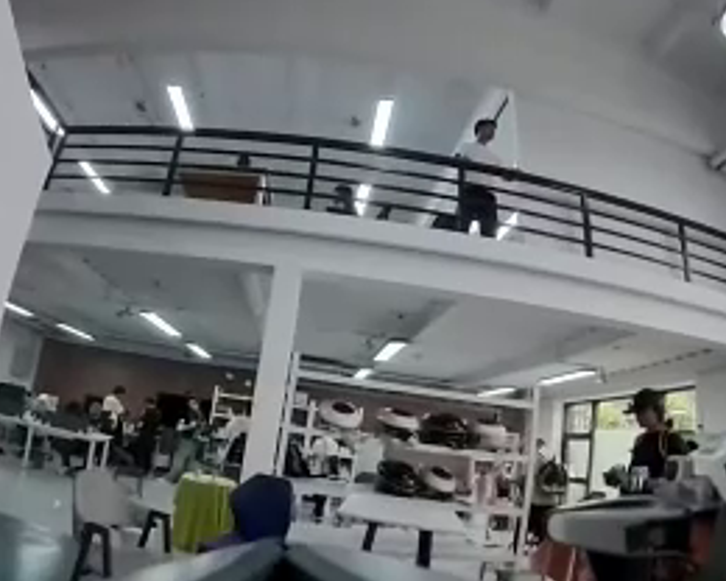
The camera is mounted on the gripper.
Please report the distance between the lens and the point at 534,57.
465.9 centimetres

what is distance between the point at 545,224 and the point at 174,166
357.0 centimetres

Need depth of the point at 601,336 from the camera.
475.4 centimetres

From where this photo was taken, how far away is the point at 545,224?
416.6 centimetres

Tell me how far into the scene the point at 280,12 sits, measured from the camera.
434.2 centimetres

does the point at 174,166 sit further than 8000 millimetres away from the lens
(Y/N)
N

